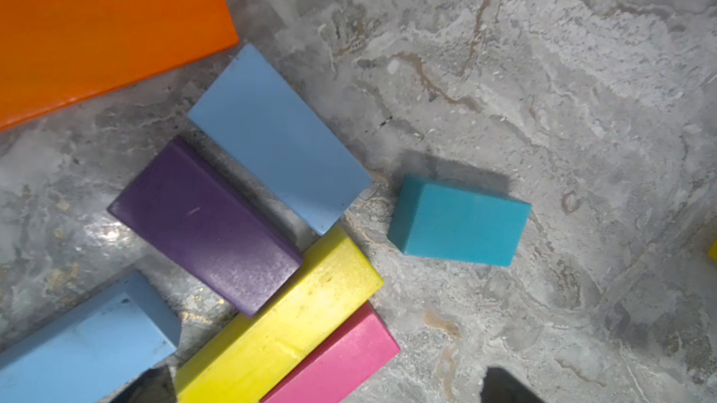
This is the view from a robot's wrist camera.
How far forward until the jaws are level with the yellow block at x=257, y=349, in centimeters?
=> 2.9 centimeters
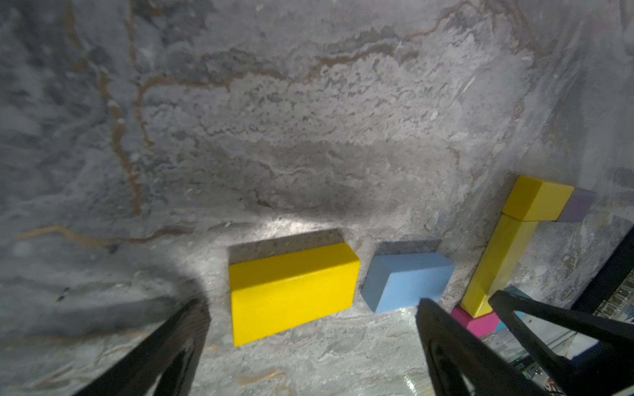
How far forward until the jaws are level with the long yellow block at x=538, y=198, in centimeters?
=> 7.9 centimeters
